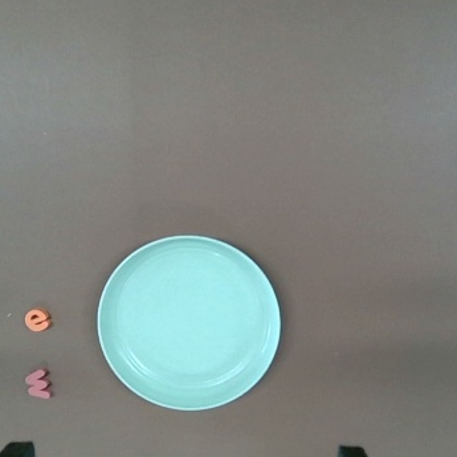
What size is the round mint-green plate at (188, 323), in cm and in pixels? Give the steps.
True size ≈ 20.0 cm
Opposite edges: (97, 323), (281, 323)
Size in pixels = 281 - 97 = 184 px
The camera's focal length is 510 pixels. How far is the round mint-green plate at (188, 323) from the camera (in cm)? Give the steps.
Distance from the camera = focal length × true size / size in pixels = 510 × 20.0 / 184 = 55.4 cm
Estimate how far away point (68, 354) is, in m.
0.594
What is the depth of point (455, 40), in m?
0.513
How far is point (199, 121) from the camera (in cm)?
53.5
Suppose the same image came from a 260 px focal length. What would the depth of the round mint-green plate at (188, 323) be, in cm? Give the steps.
Distance from the camera = focal length × true size / size in pixels = 260 × 20.0 / 184 = 28.3 cm
